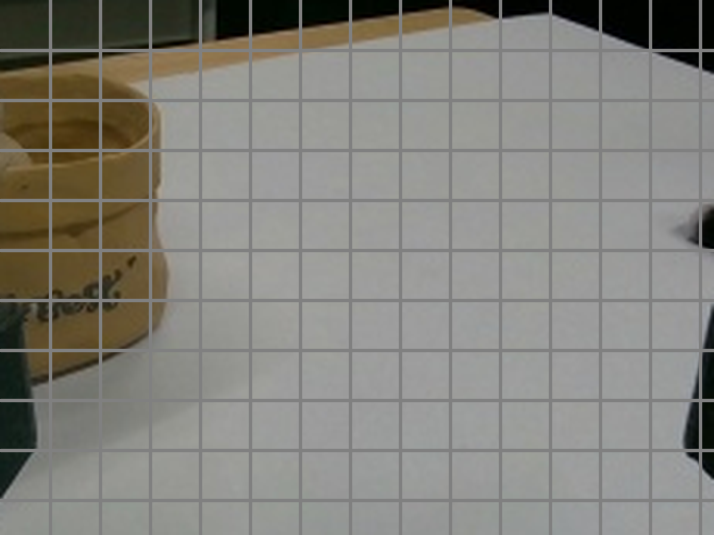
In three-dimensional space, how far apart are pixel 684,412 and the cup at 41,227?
22.2 cm
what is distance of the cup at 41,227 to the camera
17.5 cm
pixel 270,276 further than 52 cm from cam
no
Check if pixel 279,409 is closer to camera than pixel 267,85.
yes
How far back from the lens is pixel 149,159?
19.6 cm
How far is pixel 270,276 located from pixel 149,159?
8.9 cm
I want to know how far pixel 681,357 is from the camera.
27.2 cm
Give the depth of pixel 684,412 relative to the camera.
24.7 cm
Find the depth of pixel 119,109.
22.0 cm
